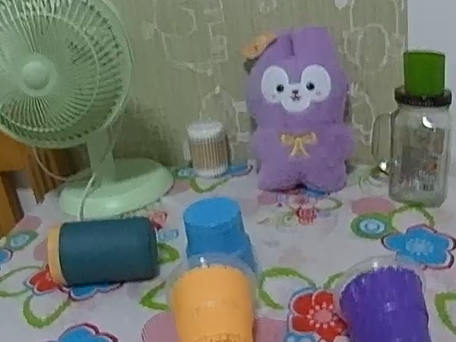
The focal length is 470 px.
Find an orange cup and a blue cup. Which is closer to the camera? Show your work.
Orange cup: pixel (211, 298), depth ~ 34.7 cm
Blue cup: pixel (215, 229), depth ~ 40.6 cm
Depths: 34.7 < 40.6
Closer: orange cup
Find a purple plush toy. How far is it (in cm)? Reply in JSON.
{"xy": [296, 85], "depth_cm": 57.3}
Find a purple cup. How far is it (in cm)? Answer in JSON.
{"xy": [384, 308], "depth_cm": 31.5}
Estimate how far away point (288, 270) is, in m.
0.463
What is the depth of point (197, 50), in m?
0.658
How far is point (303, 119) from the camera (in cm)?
57.0
